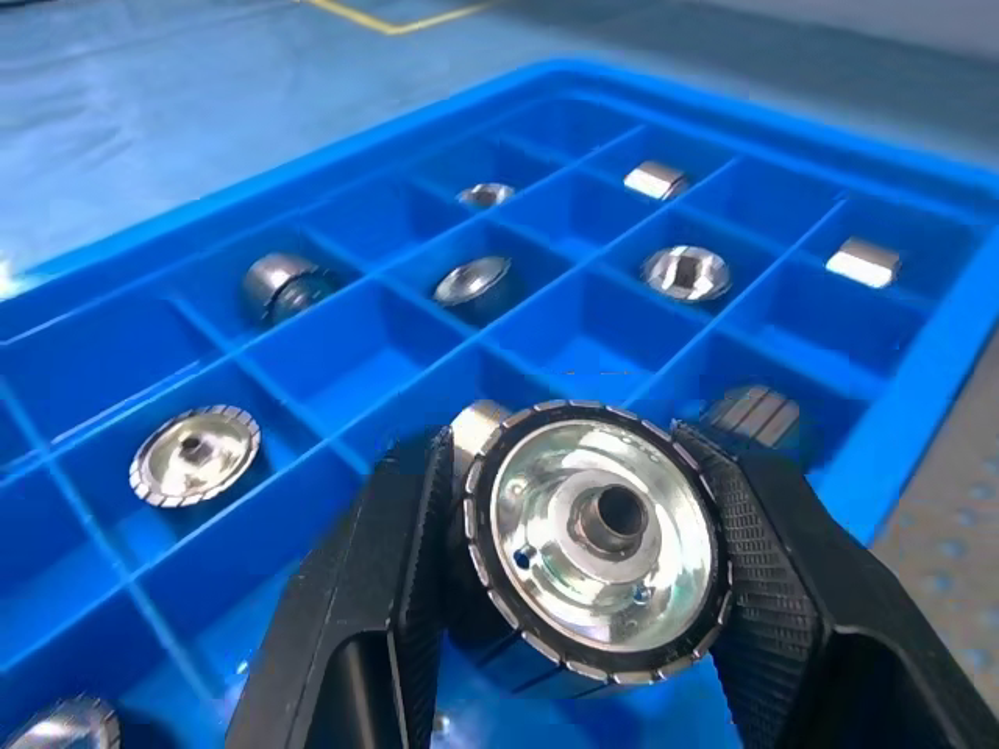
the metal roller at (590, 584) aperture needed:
3 cm
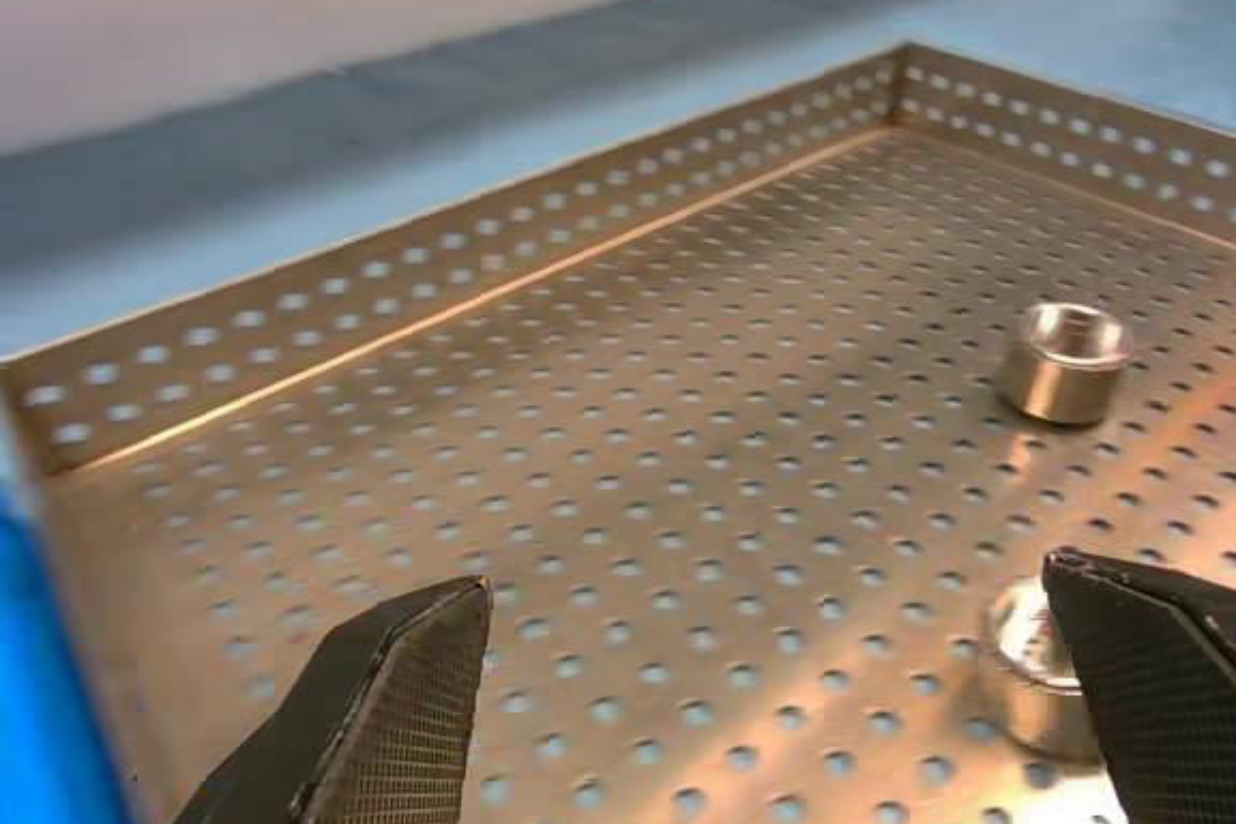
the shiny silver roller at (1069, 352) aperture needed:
3 cm
